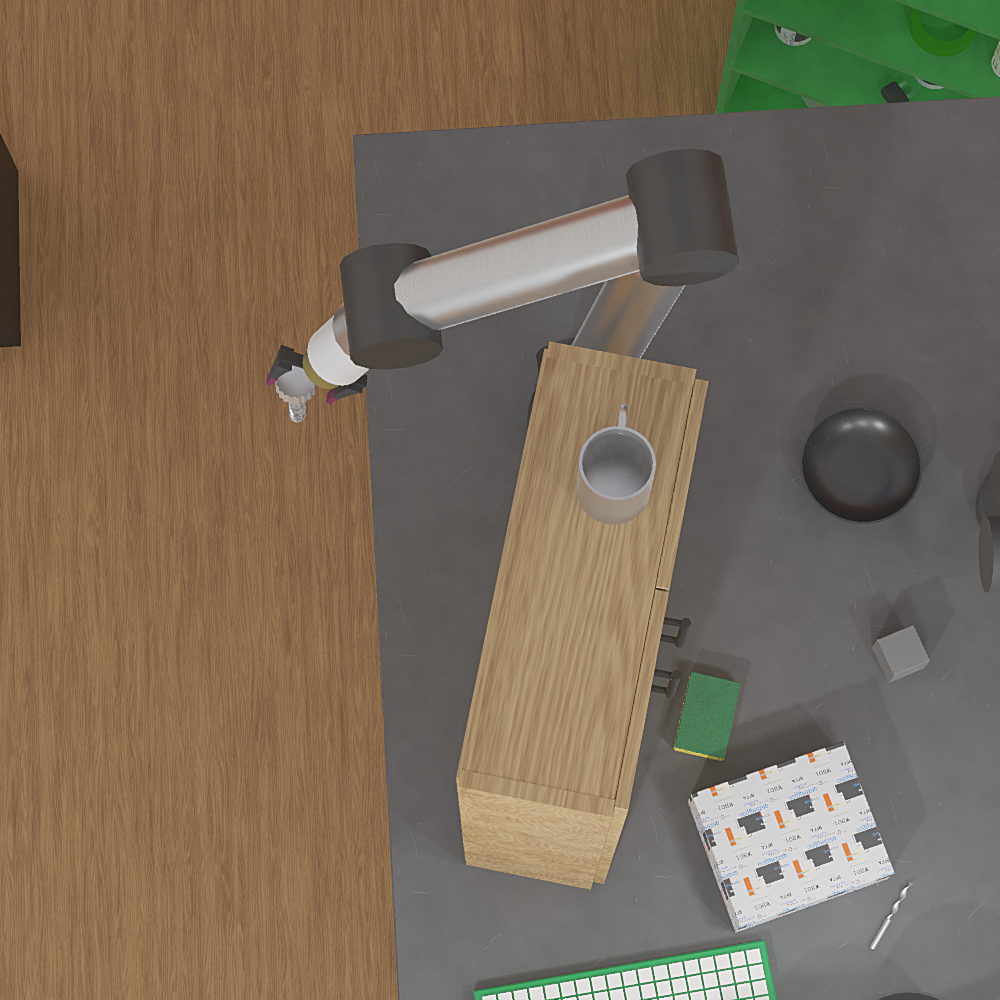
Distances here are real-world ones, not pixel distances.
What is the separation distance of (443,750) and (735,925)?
41.7 centimetres

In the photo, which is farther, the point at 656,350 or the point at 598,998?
the point at 656,350

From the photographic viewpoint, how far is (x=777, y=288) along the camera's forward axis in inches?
130.55

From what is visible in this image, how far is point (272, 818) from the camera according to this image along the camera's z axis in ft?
13.14

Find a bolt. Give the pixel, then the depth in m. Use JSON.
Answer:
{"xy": [295, 392], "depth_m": 2.969}

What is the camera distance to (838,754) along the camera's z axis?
121.62 inches

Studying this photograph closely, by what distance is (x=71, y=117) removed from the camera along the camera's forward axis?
432.0 centimetres

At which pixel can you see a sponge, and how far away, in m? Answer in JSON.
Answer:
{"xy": [707, 716], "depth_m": 3.143}

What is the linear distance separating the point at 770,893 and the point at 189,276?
169.1cm

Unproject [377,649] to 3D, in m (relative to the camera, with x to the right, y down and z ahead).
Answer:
(-0.196, 0.239, 4.078)

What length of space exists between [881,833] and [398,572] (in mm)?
682

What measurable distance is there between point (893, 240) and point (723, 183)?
0.79m

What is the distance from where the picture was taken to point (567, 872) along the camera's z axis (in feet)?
9.83

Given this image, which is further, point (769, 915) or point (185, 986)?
point (185, 986)

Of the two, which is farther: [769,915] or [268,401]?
[268,401]

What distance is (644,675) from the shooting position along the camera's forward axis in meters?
2.55

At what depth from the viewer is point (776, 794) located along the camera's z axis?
3.08m

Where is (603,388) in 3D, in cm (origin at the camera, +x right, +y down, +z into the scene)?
(10.7, -11.5, 263.1)

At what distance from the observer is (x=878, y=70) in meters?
4.10
